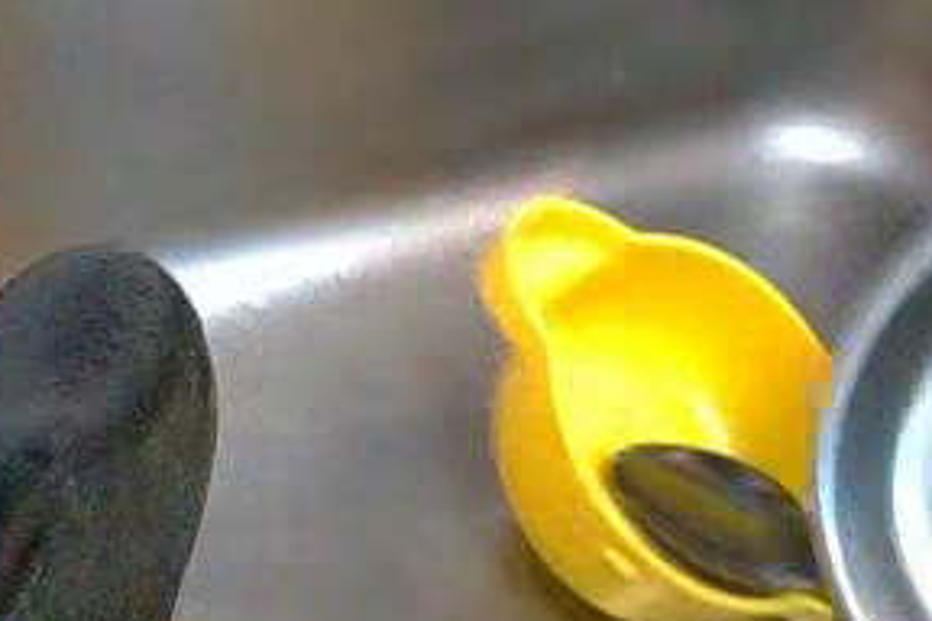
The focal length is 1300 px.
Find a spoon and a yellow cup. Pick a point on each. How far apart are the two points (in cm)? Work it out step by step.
Spoon: at (710, 512), depth ≈ 35.1 cm
Yellow cup: at (645, 337), depth ≈ 37.7 cm
Difference across the image ≈ 4.9 cm
Depth difference = 37.7 - 35.1 = 2.6 cm
Straight-line distance = √(difference across the image² + depth difference²) = √(4.9² + 2.6²) = 5.5 cm
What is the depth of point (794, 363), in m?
0.37
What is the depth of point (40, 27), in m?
0.35
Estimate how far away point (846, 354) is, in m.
0.34
